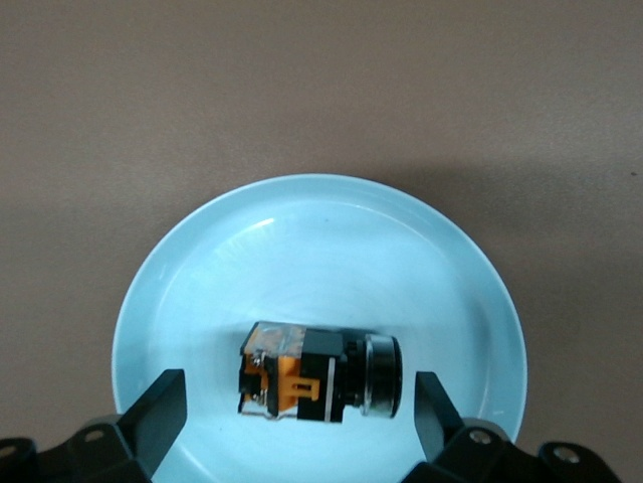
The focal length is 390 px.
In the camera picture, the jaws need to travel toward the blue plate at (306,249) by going up.
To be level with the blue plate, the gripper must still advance 17 mm.
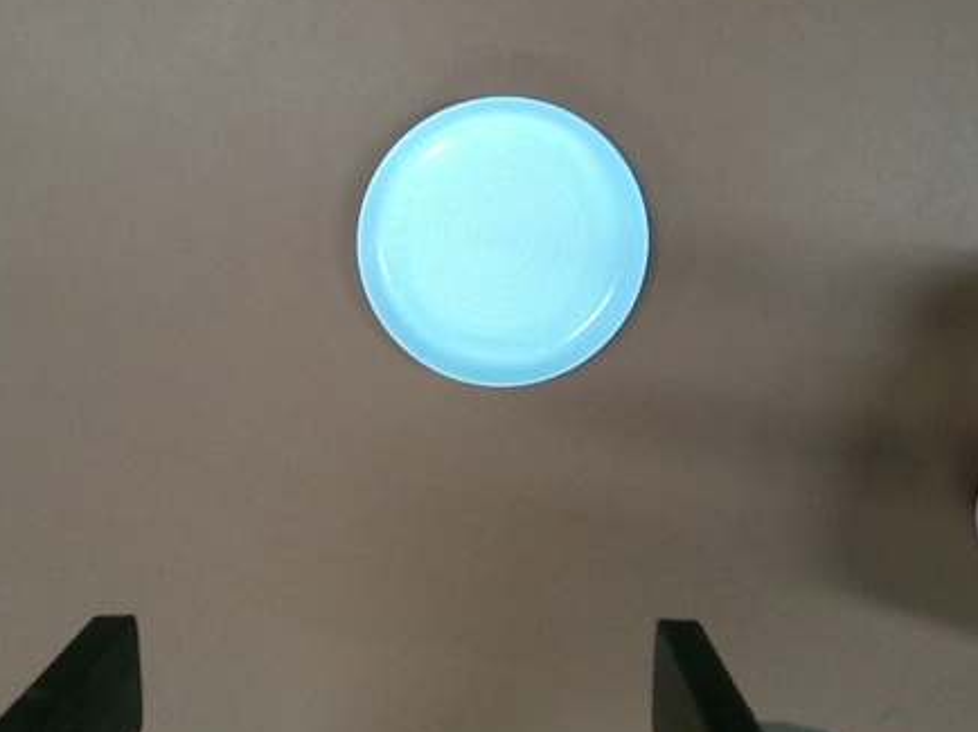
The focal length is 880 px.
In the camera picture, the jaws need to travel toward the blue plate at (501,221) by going up.
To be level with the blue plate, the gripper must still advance 413 mm.
